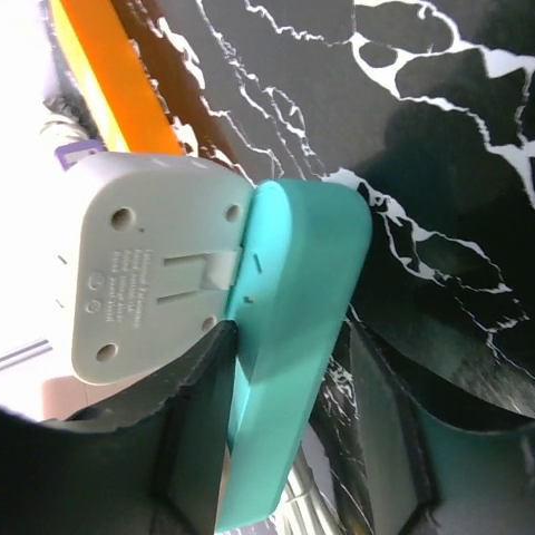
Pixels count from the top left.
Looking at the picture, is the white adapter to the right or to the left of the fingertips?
Left
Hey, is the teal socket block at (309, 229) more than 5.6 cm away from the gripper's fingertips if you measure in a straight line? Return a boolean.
False
